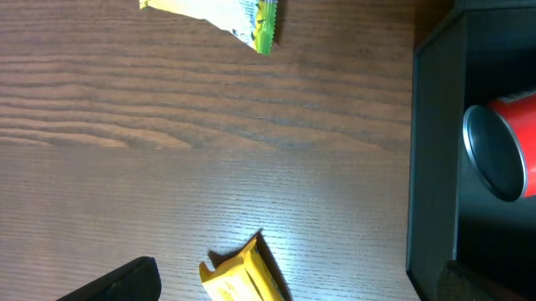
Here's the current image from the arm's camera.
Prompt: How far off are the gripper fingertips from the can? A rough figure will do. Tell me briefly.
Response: About 159mm from the can.

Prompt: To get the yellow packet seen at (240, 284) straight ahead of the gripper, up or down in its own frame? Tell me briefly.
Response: It's down in the gripper's frame.

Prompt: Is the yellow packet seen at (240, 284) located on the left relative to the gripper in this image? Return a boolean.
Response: true

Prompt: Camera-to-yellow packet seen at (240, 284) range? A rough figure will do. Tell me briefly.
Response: 243mm.

